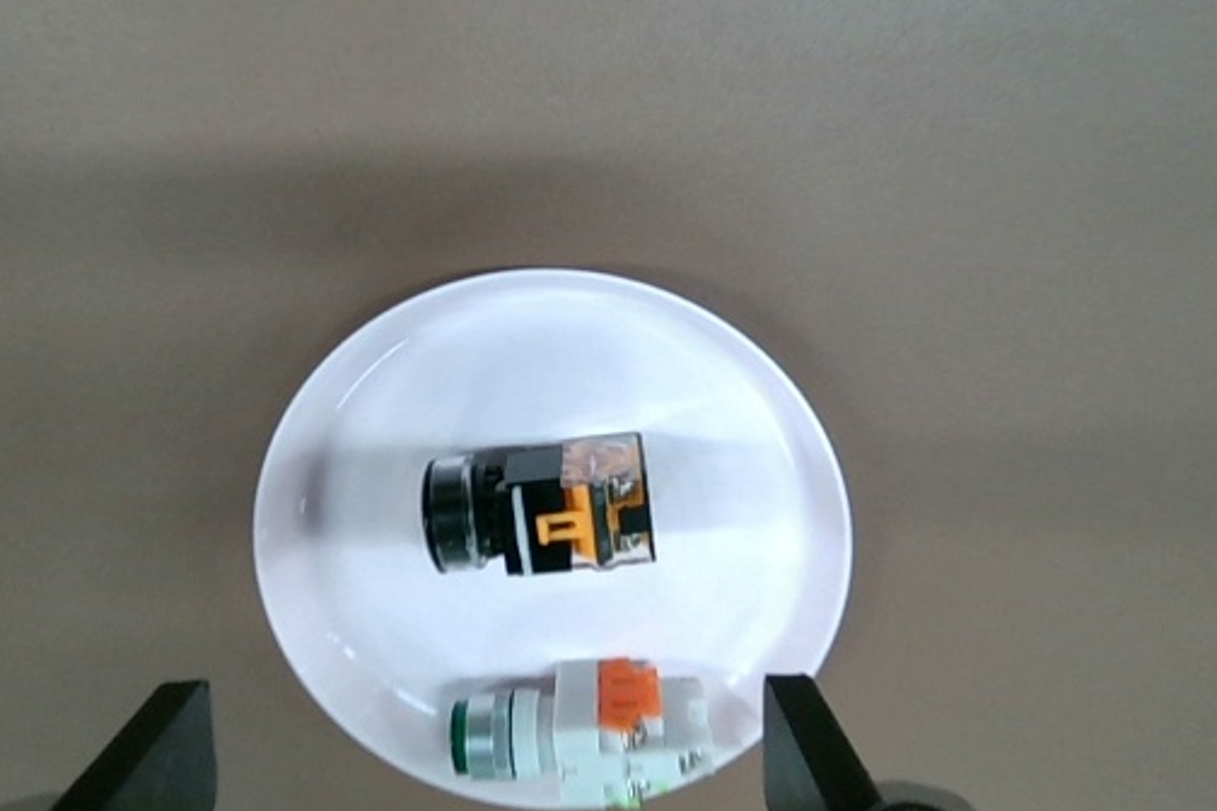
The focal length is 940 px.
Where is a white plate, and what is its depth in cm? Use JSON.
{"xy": [525, 356], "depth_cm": 28.5}
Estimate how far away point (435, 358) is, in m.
0.29
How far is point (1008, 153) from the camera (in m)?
0.27
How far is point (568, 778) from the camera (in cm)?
29.1
